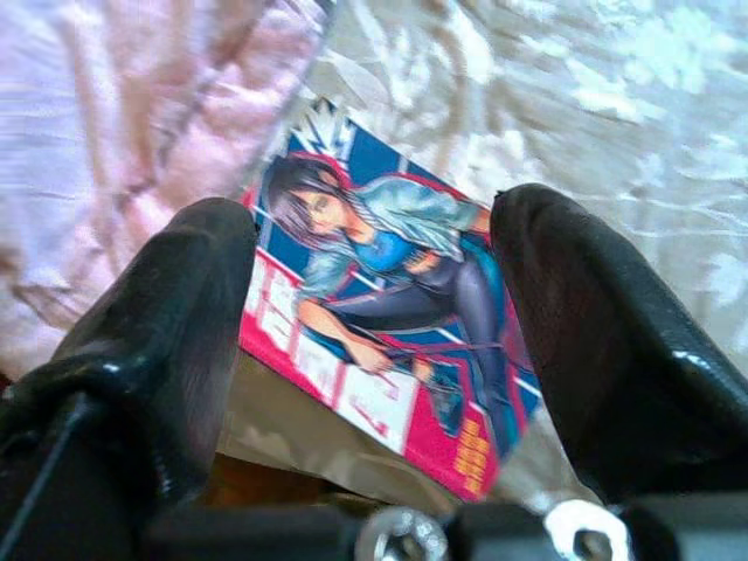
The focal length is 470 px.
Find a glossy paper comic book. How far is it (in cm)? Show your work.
Location: (380, 309)
Endpoints: (326, 404), (465, 198)
Apparent size = √((465 − 326)² + (404 − 198)²) = 249 px
Actual size ≈ 14.8 cm
Distance = focal length × actual size / apparent size = 470 × 14.8 / 249 = 27.9 cm
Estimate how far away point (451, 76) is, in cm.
31.0
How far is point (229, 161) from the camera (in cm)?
27.6
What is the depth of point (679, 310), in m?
0.059
